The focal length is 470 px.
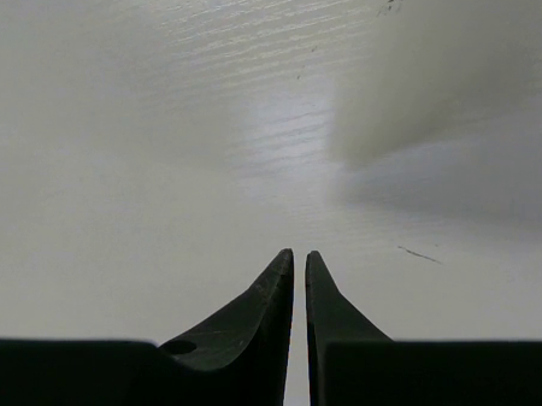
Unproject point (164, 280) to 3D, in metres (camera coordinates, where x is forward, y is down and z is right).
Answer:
(0.235, 0.037, -0.051)

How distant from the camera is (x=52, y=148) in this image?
196 millimetres

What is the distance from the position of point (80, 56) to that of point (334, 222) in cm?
10.5

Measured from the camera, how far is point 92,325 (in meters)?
0.287

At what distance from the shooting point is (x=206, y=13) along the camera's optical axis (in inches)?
5.48

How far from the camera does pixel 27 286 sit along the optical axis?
0.276 meters

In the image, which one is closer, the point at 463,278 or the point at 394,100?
the point at 394,100

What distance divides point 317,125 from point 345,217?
0.130ft

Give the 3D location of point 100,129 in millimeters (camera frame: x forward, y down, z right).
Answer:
(182, -27, -63)

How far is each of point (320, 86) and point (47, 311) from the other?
22.9cm

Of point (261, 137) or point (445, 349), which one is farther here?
point (261, 137)

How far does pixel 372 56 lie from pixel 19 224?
0.624 feet

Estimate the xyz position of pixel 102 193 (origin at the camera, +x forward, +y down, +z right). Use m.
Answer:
(0.205, -0.004, -0.070)

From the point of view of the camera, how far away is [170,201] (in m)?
0.197

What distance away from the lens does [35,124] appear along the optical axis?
0.190 meters

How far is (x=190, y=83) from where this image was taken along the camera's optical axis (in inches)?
6.16

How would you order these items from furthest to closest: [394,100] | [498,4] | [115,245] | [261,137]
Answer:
1. [115,245]
2. [261,137]
3. [394,100]
4. [498,4]

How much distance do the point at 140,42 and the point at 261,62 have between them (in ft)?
0.131

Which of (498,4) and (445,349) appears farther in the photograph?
(498,4)

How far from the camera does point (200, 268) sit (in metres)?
0.220

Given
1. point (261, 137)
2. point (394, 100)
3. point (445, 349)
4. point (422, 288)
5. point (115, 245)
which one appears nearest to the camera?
point (445, 349)

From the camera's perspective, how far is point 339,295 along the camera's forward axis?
0.346ft

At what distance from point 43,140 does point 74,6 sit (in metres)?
0.063
